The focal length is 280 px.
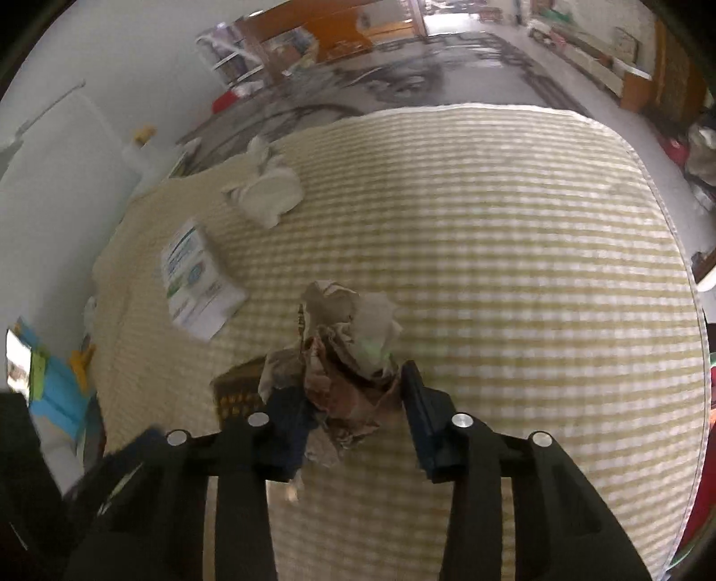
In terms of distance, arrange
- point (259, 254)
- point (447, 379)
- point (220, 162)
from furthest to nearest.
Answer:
1. point (220, 162)
2. point (259, 254)
3. point (447, 379)

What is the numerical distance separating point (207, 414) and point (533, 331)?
0.221 m

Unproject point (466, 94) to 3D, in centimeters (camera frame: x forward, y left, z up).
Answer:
(22.0, -11.8, 22.7)

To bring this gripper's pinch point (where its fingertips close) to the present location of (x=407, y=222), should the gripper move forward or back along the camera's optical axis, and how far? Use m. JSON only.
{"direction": "forward", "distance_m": 0.045}

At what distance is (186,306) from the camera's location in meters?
0.166

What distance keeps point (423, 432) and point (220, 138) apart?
558 millimetres

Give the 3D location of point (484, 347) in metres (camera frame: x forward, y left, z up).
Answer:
(0.129, -0.064, -0.024)

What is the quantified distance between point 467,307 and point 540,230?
0.072 metres

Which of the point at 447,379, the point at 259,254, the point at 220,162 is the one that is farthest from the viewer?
the point at 220,162

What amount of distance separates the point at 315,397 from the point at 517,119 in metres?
0.269

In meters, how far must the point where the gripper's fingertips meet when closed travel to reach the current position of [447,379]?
0.044

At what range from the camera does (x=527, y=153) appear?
0.532ft

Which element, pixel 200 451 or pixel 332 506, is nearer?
pixel 200 451

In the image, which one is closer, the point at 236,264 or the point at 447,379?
the point at 447,379

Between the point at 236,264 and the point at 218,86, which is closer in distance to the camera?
the point at 236,264

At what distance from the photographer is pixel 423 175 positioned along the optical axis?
18.6 cm

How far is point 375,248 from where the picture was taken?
0.175 m

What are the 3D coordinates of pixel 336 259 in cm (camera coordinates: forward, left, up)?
(18.2, 1.5, 2.8)

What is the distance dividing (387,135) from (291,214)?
11.6cm

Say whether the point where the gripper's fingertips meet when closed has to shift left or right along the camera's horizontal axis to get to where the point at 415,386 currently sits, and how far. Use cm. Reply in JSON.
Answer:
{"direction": "right", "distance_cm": 2.0}

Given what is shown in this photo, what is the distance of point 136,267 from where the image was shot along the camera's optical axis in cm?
30.4

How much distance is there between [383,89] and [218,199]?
248 mm

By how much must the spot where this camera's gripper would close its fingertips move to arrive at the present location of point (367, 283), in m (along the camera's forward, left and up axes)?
(0.038, -0.004, 0.048)

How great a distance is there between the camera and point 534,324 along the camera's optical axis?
123mm

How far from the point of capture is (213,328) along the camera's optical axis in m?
0.191

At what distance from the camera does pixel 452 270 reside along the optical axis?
15.1 centimetres

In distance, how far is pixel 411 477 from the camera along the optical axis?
4.55 inches
